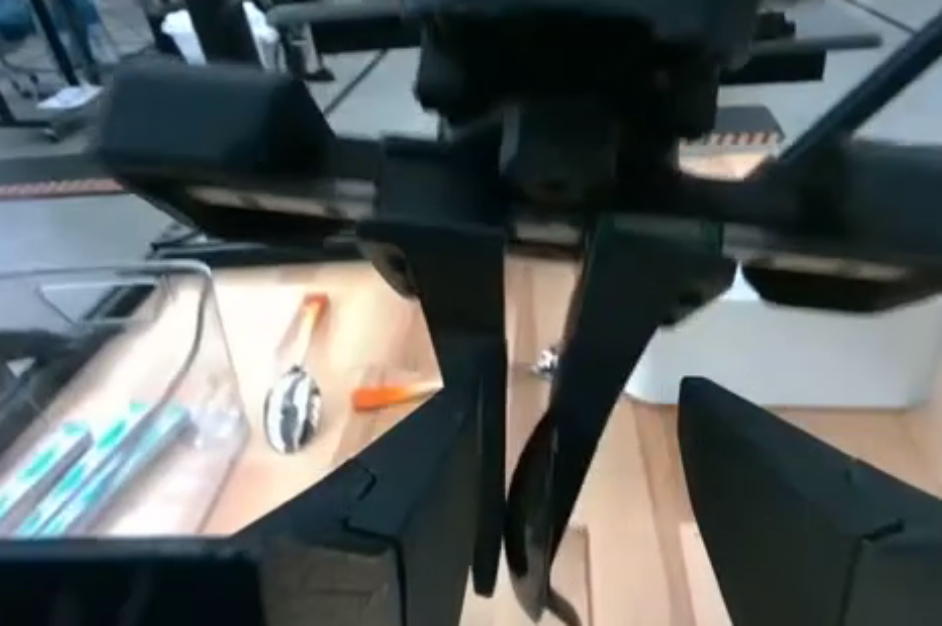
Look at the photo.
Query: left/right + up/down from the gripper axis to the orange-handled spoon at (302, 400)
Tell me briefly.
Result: Go 14.9 centimetres to the left and 15.0 centimetres down.
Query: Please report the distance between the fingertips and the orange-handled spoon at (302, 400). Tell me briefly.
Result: 33.7 centimetres from the fingertips.
